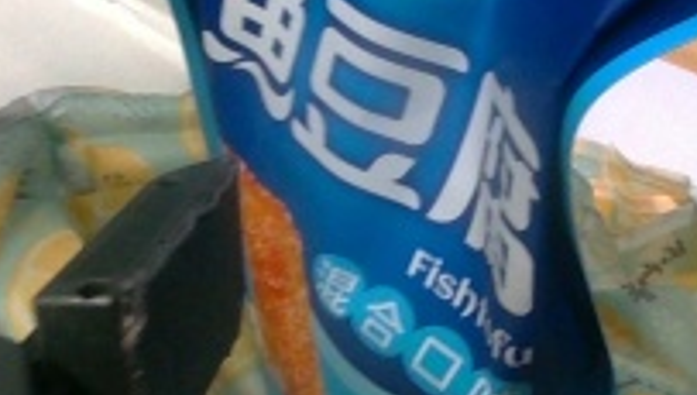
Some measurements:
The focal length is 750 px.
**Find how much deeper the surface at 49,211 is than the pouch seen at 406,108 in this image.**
0.084 m

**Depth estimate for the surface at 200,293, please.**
0.085 m

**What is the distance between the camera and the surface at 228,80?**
0.196 m

